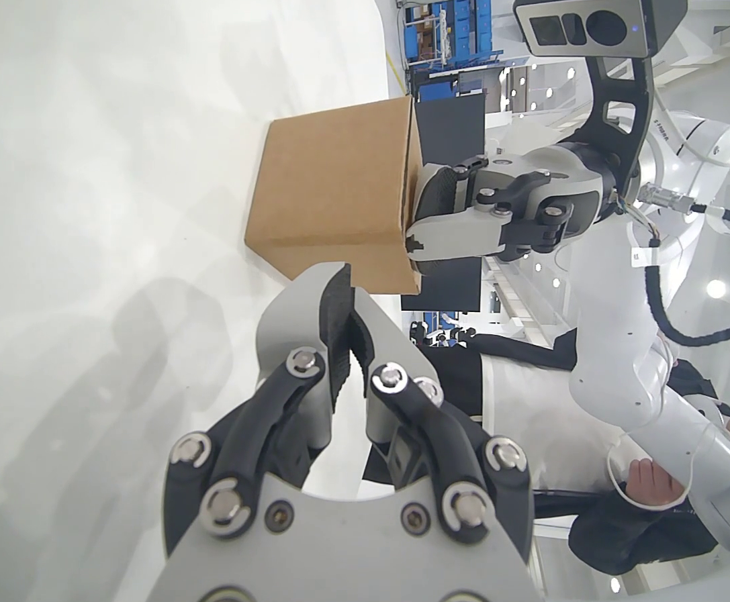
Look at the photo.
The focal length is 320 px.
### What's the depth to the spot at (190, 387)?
125 millimeters

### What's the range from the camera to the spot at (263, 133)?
176 millimeters

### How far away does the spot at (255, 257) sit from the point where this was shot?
169 millimeters

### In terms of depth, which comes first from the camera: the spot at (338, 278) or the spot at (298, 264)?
the spot at (338, 278)

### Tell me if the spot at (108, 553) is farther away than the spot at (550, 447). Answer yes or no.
no

